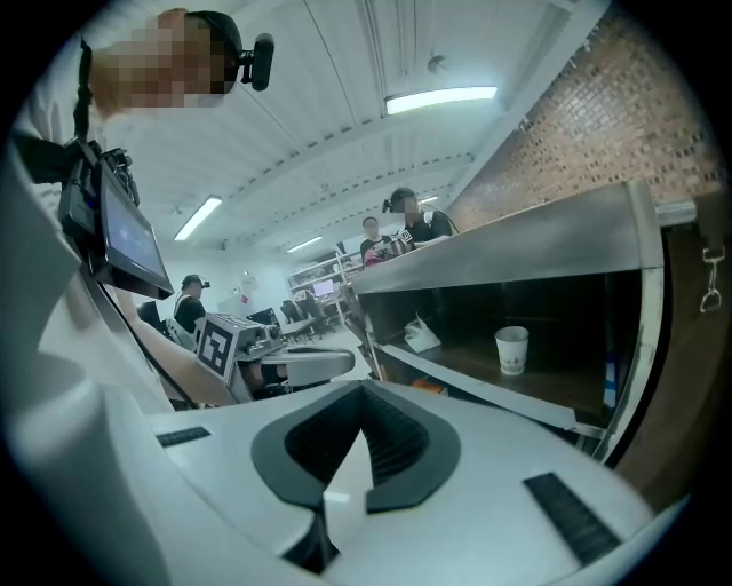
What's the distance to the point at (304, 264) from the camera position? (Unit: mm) about 4455 mm
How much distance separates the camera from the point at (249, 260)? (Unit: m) about 3.590 m
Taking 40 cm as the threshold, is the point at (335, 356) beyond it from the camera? no
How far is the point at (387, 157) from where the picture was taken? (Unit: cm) about 231.7 cm
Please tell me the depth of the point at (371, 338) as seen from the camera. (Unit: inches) about 28.0 in
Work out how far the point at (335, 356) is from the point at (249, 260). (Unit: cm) about 441.1 cm
